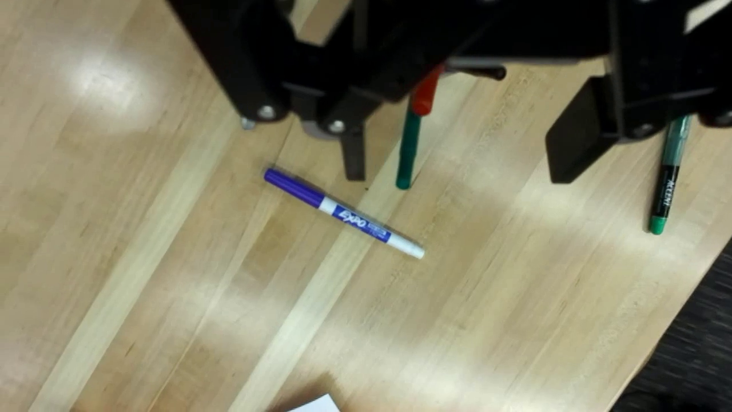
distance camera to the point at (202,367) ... 25 cm.
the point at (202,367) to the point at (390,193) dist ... 15 cm.
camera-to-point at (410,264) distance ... 25 cm.
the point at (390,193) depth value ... 25 cm.
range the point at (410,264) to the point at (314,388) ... 9 cm.
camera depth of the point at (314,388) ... 25 cm.
